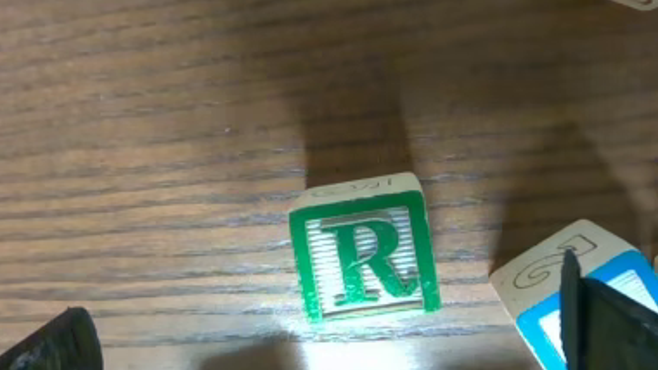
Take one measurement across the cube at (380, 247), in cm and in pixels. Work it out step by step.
Actual span ≈ 2.9 cm
Edge pixels: (297, 261), (430, 240)
Span in the image = sqrt((430 - 297)^2 + (261 - 240)^2) = 135 px
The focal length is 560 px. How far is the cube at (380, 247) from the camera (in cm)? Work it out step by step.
Distance from the camera = focal length * actual span / span in the image = 560 * 2.9 / 135 = 12.0 cm
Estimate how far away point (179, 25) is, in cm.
15.5
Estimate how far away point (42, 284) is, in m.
0.163
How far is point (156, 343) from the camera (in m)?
0.161
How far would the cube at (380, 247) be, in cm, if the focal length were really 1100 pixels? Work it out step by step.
Distance from the camera = focal length * actual span / span in the image = 1100 * 2.9 / 135 = 23.6 cm
